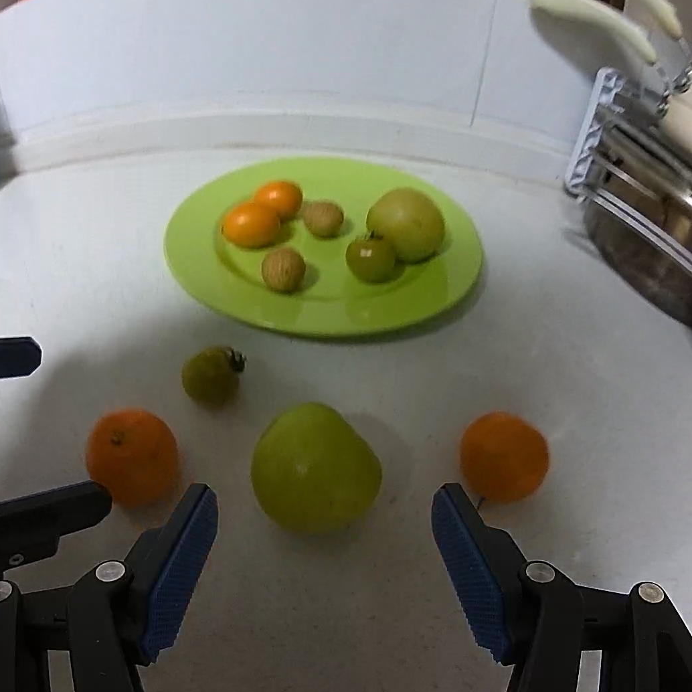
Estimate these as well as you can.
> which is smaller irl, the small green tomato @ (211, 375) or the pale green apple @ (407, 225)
The small green tomato.
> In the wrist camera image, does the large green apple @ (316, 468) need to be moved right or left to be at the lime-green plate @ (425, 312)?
Right.
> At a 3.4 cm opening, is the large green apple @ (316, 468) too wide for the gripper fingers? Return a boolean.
True
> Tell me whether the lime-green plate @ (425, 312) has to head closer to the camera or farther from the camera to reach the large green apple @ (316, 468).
Closer.
